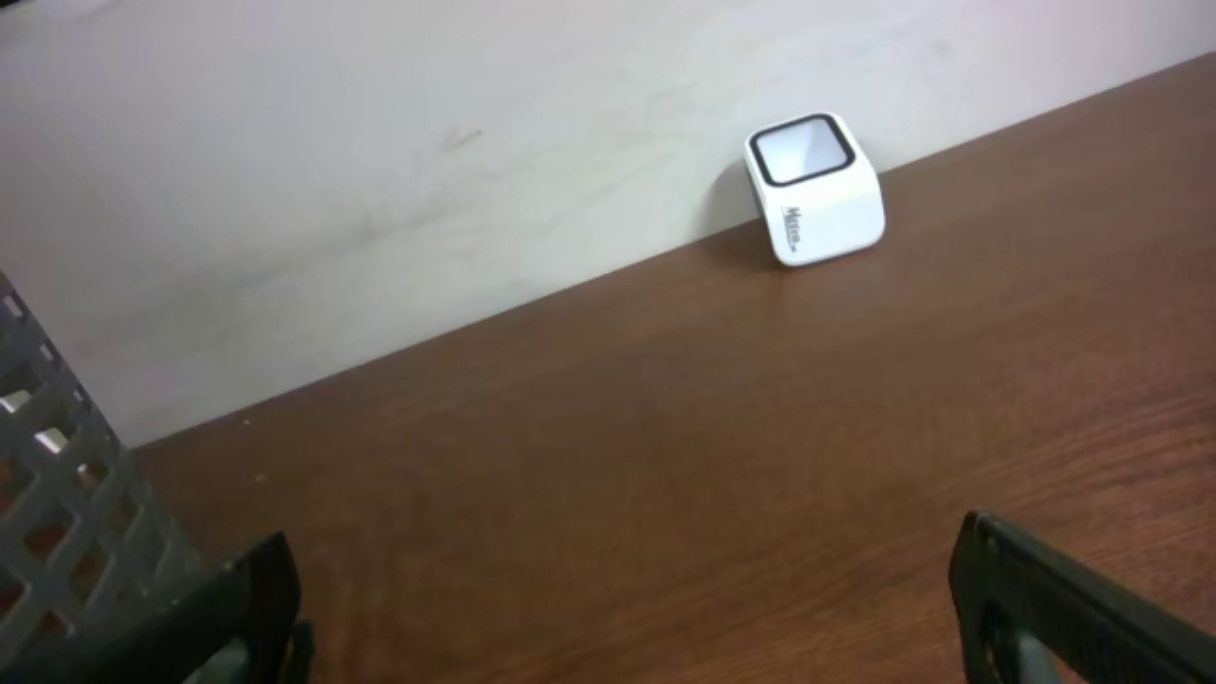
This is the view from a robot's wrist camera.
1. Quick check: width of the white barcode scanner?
3.7 inches.
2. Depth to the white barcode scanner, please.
19.1 inches.
